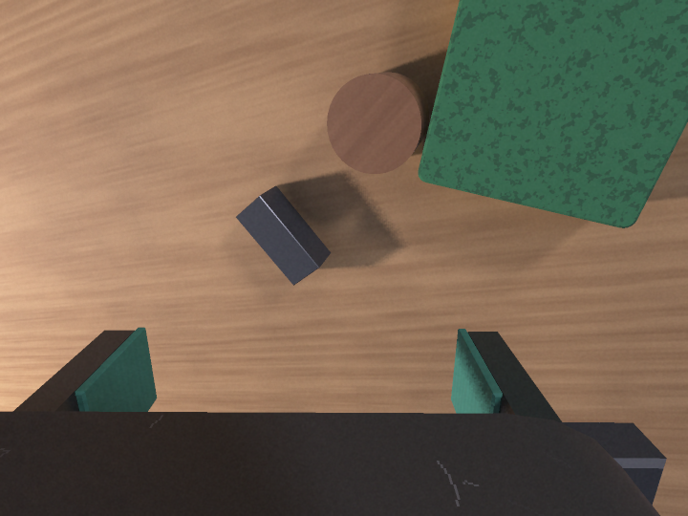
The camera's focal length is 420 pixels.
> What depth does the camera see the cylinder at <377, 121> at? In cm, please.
14.4 cm
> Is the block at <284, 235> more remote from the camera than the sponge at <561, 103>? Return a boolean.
True
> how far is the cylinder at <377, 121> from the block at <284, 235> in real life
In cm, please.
6.5 cm
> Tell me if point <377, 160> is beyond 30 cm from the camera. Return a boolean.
False
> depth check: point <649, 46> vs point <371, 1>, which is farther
Point <371, 1>
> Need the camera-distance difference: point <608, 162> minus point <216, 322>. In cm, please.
-10.9 cm
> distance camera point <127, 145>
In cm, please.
20.7 cm
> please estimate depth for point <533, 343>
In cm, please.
18.9 cm
